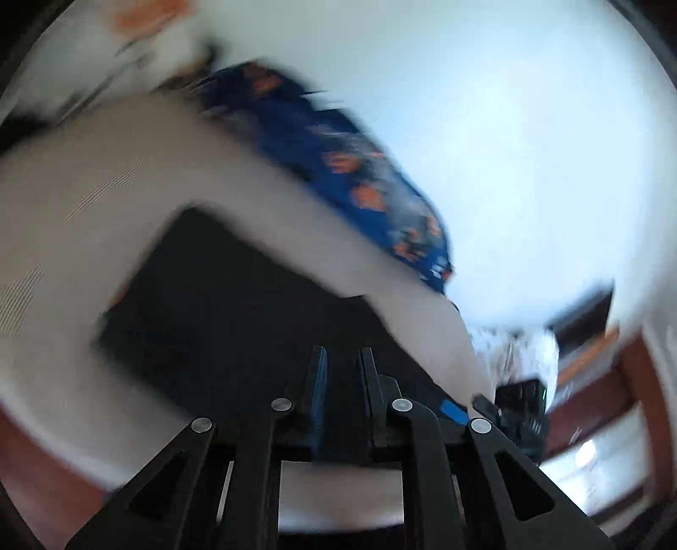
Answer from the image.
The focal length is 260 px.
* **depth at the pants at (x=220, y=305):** 8 inches
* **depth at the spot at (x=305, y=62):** 18 inches
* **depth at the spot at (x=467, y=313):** 46 inches
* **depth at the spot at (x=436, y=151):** 26 inches
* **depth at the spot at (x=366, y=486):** 8 inches
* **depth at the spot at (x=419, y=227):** 27 inches
